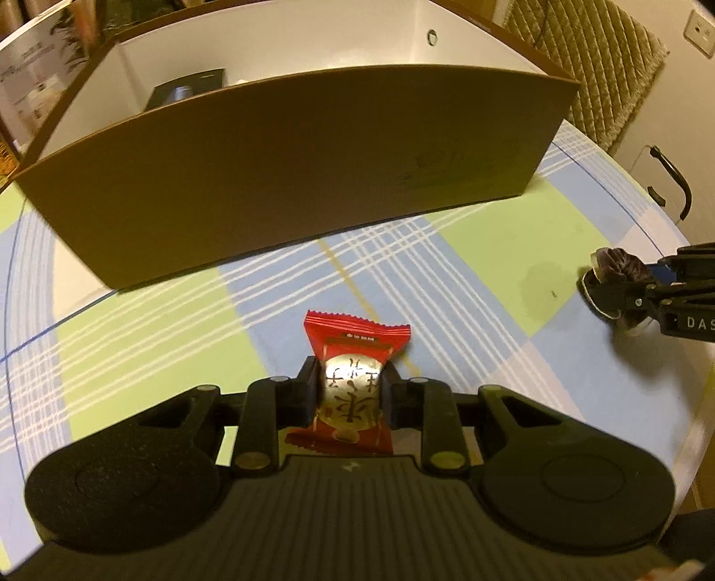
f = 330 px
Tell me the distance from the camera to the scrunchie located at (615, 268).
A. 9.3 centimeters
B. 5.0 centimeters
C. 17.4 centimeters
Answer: C
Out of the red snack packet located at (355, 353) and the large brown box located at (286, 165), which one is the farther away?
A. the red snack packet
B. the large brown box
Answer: B
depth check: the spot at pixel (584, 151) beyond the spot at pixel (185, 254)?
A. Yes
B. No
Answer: A
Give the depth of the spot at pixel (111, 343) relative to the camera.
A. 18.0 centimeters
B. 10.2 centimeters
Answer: A
